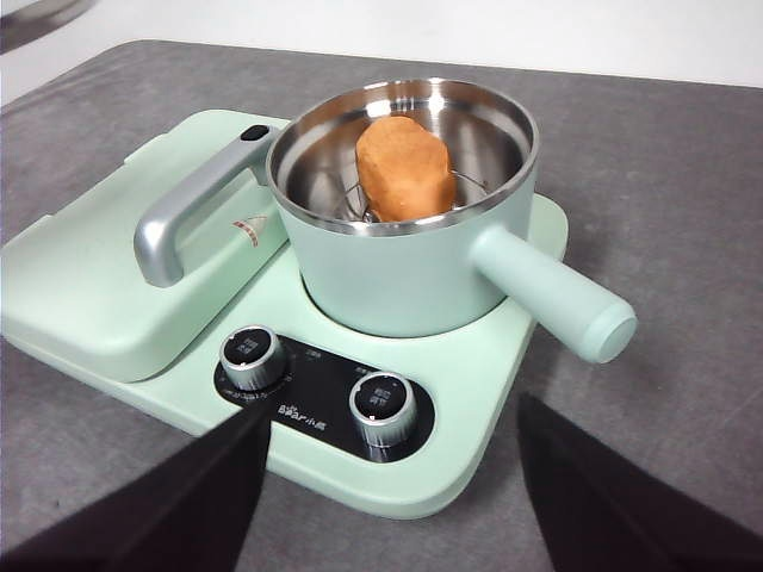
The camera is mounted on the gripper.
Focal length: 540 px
Query: State the gripper-frame displacement from the fingertips to the orange-brown potato. Give it in cm.
Result: 0.7 centimetres to the right, 2.7 centimetres up and 20.7 centimetres forward, gripper frame.
Query: How far laterally do the gripper fingers have to travel to be aligned with the lid at [80, 306], in cm?
Result: Roughly 18.8 centimetres to the left.
Query: Distance from the jaw tips to the lid at [80, 306] along the approach axis, in cm?
Result: 19.5 centimetres or so.
Query: What is the distance that the fingertips are from the knob at [383, 402], in cm?
Result: Approximately 14.8 centimetres.
